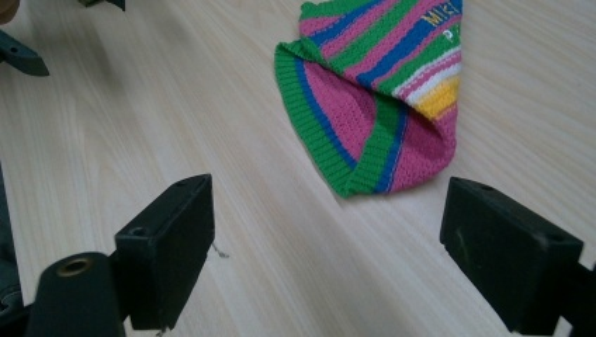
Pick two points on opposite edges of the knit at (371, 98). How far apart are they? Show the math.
True size ≈ 12.0 cm
Opposite edges: (283, 98), (456, 98)
Apparent size = 456 - 283 = 173 px
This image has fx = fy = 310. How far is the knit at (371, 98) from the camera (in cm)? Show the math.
Distance = focal length · true size / apparent size = 310 · 12.0 / 173 = 21.5 cm
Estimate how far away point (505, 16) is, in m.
0.252
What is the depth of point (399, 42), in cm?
22.5
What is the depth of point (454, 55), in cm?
20.9
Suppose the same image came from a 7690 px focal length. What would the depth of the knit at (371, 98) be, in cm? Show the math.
Distance = focal length · true size / apparent size = 7690 · 12.0 / 173 = 533.4 cm
